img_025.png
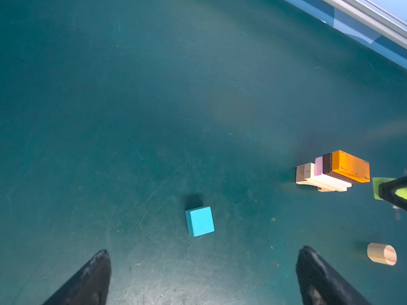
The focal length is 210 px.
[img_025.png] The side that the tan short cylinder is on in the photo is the right.
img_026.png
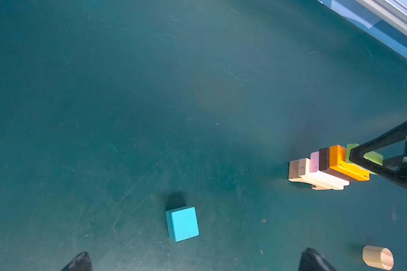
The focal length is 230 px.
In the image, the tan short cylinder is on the right.
